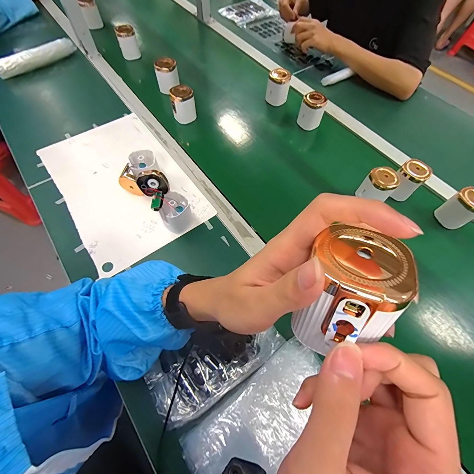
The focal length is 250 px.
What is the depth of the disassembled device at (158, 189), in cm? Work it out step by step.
Edges: (129, 154), (185, 231)
Real span ≈ 18.9 cm
Apparent span = √((185 − 129)² + (231 − 154)²) = 95 px
Distance = focal length × real span ÷ apparent span = 250 × 18.9 ÷ 95 = 49.7 cm
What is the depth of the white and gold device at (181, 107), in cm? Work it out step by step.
Edges: (179, 84), (187, 124)
Real span ≈ 10.5 cm
Apparent span = √((187 − 179)² + (124 − 84)²) = 41 px
Distance = focal length × real span ÷ apparent span = 250 × 10.5 ÷ 41 = 64.0 cm
